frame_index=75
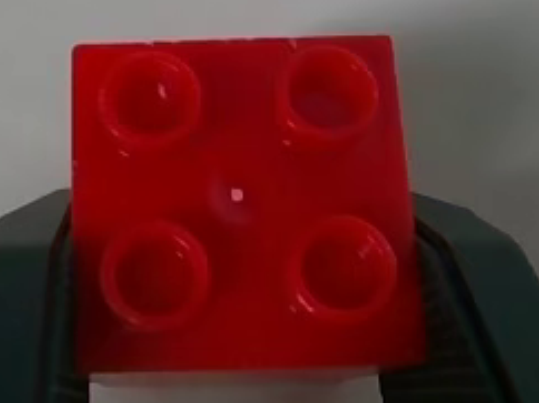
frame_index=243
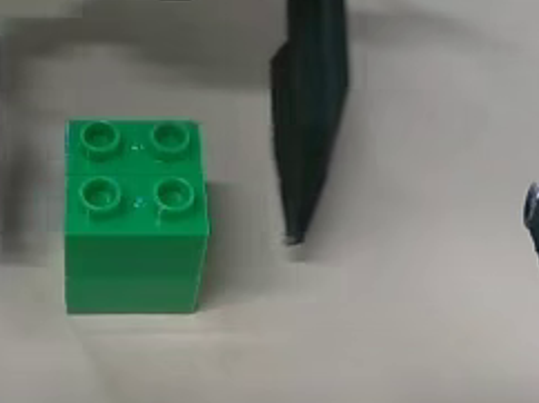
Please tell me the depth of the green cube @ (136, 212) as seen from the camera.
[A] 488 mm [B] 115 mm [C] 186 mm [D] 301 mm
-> [C] 186 mm
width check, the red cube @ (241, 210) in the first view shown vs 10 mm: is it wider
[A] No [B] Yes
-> [B] Yes
